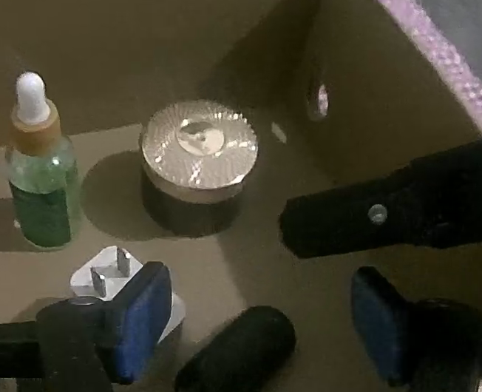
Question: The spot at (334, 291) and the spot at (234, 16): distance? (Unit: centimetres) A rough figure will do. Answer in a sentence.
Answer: Measured point to point, the spot at (334, 291) and the spot at (234, 16) are 15 centimetres apart.

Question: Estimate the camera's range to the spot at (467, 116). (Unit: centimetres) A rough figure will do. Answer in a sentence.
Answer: In this image, the depth of the spot at (467, 116) is roughly 20 centimetres.

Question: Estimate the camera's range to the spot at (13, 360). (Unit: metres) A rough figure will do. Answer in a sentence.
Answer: Relative to the camera, the spot at (13, 360) sits at a depth of 0.09 metres.

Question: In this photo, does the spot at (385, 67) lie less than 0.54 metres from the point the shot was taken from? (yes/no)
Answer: yes

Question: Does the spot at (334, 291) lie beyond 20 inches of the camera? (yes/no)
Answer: no

